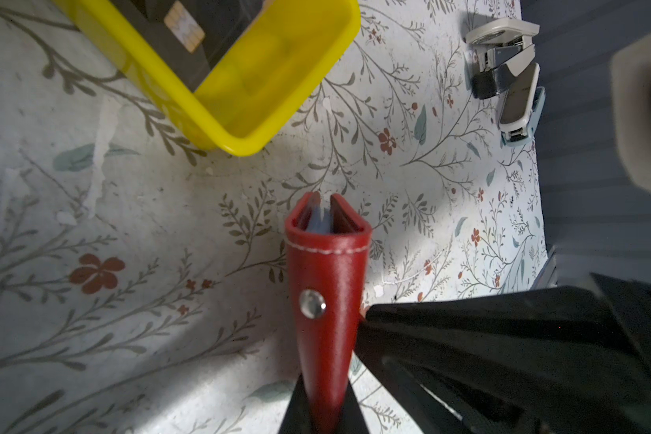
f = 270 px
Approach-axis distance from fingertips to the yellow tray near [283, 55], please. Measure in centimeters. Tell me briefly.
Roughly 9.5 cm ahead of the tips.
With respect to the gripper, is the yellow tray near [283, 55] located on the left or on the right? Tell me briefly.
Left, judging by the image.
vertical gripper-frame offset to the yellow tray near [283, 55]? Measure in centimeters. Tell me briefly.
Looks like 10.4 cm up.
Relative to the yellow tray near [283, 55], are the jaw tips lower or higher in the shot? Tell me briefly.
In the shot, the jaw tips appear lower than the yellow tray near [283, 55].
